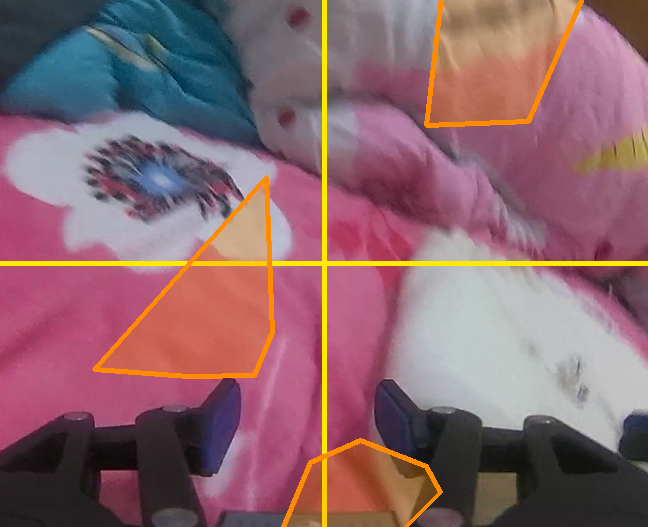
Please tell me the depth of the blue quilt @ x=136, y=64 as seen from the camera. 362 mm
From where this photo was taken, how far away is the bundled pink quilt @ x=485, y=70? 472 mm
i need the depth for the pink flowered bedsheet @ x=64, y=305 168 mm
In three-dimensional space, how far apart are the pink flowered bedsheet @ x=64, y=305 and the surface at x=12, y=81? 234 mm
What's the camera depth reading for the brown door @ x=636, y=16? 1665 mm
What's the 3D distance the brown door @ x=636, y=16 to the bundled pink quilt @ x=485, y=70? 2194 mm
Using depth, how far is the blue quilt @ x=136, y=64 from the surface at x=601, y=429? 512 mm
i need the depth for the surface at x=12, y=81 268 mm
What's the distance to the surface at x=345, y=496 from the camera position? 159 mm
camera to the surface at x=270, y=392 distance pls 193 mm
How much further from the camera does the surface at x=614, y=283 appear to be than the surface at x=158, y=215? 492 mm
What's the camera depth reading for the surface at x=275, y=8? 362 mm
